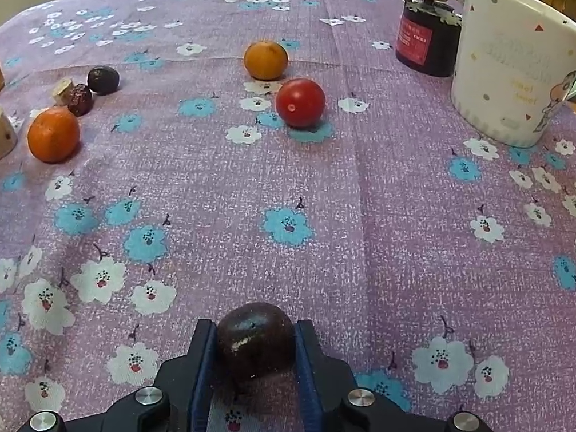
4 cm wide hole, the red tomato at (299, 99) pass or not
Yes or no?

yes

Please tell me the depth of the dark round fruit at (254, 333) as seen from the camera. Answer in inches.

4 in

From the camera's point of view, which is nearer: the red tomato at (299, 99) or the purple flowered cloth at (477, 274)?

the purple flowered cloth

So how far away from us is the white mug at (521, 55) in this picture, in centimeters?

14 cm

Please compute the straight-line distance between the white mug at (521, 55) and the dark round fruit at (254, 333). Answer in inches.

8 in

